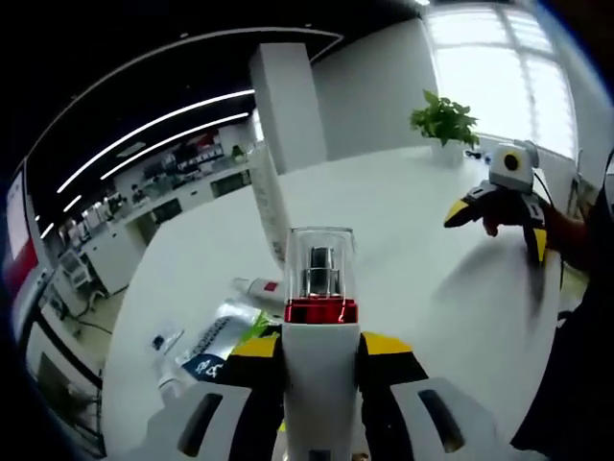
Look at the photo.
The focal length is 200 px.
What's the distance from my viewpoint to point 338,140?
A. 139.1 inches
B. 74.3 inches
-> A
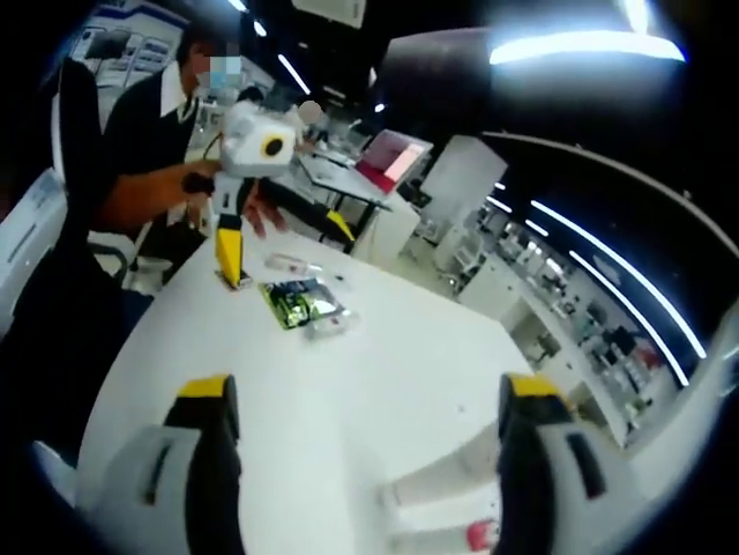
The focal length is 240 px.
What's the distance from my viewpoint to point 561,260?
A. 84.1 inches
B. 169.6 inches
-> B
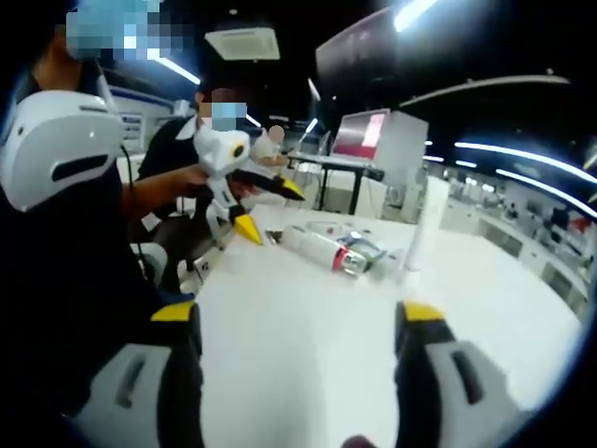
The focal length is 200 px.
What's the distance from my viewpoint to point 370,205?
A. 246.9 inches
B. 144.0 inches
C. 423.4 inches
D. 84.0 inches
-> D
